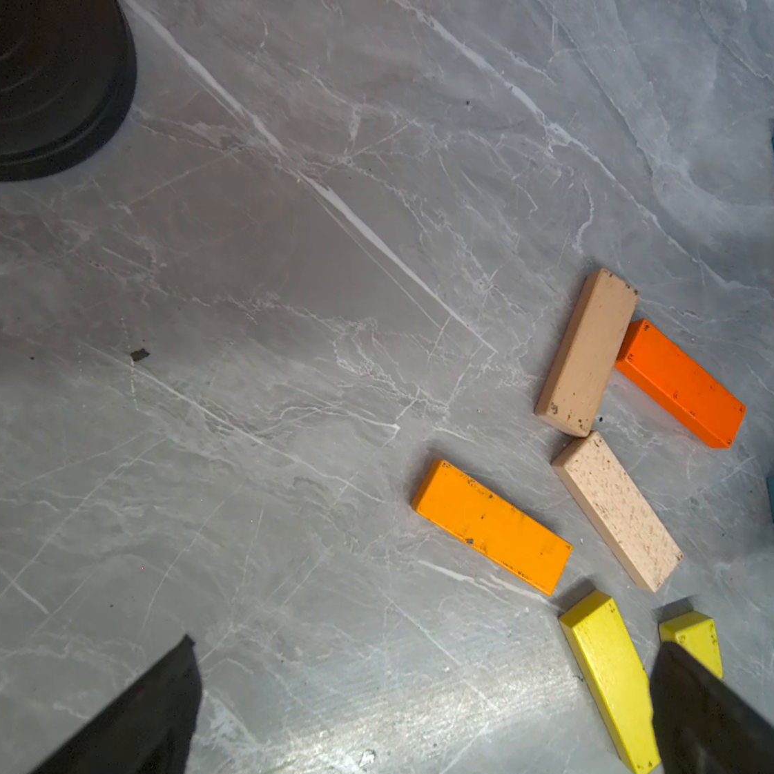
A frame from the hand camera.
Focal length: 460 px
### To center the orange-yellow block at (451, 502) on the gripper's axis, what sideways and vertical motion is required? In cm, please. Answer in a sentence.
To line the gripper up with the orange-yellow block at (451, 502) in its own frame, it should move 1.1 centimetres right and 5.6 centimetres down.

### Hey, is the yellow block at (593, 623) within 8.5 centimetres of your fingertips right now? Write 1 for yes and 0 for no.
0

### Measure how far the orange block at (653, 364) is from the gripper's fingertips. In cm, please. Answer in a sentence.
Distance from the claw tips to the orange block at (653, 364) is estimated at 23.0 centimetres.

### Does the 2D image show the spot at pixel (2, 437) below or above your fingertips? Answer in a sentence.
The spot at pixel (2, 437) appears above the fingertips in the 2D image.

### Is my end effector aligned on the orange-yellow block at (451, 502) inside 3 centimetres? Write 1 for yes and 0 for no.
0

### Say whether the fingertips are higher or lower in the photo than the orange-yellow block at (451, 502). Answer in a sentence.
In the photo, the fingertips appear lower than the orange-yellow block at (451, 502).

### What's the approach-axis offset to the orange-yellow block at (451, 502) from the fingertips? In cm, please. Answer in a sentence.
Only counting the approach direction, the orange-yellow block at (451, 502) is forward of the fingertip plane by 12.4 centimetres.

